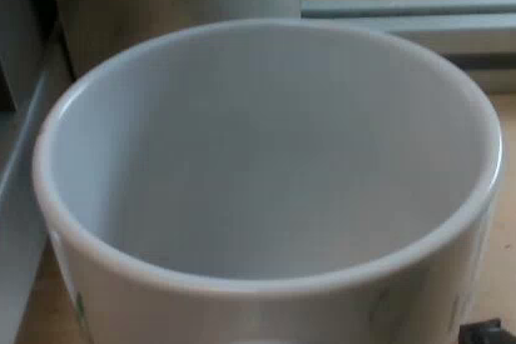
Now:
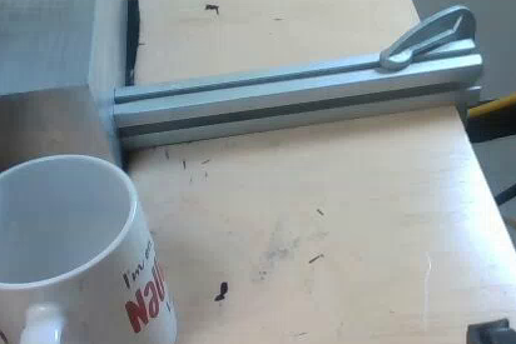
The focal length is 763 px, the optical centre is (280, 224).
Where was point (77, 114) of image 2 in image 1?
[260, 3]
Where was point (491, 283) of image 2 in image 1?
out of view
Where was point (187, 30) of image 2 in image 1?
out of view
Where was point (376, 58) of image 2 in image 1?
out of view
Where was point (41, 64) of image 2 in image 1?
out of view
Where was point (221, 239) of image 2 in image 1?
[489, 257]
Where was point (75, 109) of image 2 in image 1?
out of view
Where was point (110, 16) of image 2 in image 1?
out of view
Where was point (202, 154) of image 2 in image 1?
hidden
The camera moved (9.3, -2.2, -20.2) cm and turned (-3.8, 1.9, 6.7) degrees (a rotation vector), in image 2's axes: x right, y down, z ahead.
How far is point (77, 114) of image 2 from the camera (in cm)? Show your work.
Same point in image 1: (260, 3)
Lens distortion: small
With the camera's turn undone = (260, 3) rotated by (3.8, -1.9, -6.7) degrees = (205, -48)
Disparity in y = -48 - 114 = -162 px
Pixels from centre = -48 - 224 = -272 px
Depth = (focal length * move down - pixels from centre * move ahead) / disparity = (763 * (-2.2) - (-272) * (-20.2)) / (-162) = (-1678.6 - 5494.4) / (-162) = -7173 / (-162) = 44.3 cm
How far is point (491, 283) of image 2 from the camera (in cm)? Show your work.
Same point in image 1: out of view, so can't triangulate
Depth: about 40.9 cm
